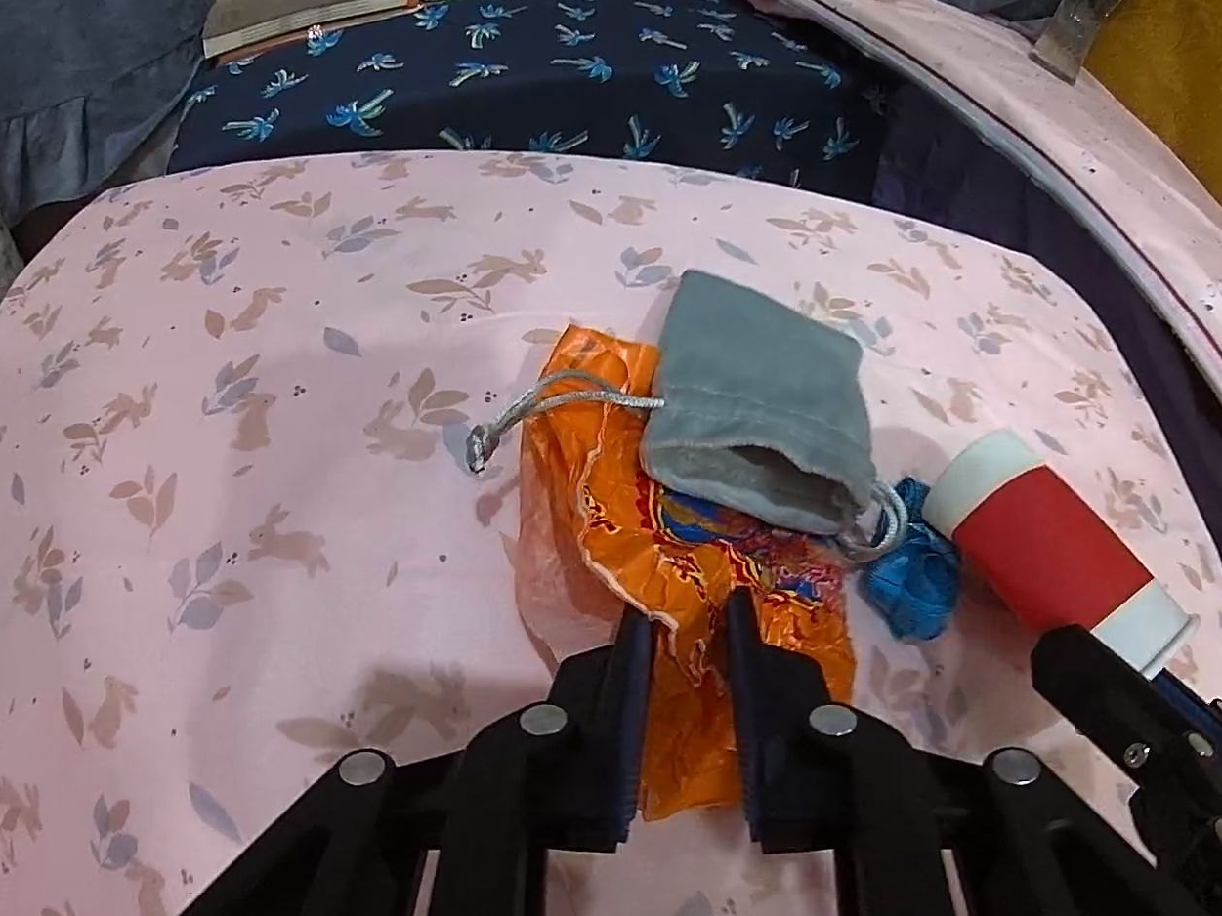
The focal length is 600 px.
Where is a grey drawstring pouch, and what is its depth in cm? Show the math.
Location: (754, 399)
Edges: (655, 370), (871, 444)
Size in pixels = √((871 - 655)² + (444 - 370)²) = 228 px
Physical size ≈ 6.6 cm
Distance = focal length · physical size / size in pixels = 600 · 6.6 / 228 = 17.4 cm
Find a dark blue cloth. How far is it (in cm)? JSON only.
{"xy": [587, 77], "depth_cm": 40.2}
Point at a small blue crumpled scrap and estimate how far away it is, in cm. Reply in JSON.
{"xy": [915, 582], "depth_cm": 17.1}
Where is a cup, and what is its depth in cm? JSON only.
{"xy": [1047, 537], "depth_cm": 13.4}
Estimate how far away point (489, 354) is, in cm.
19.0
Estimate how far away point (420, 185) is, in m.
0.24
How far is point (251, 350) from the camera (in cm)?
17.3
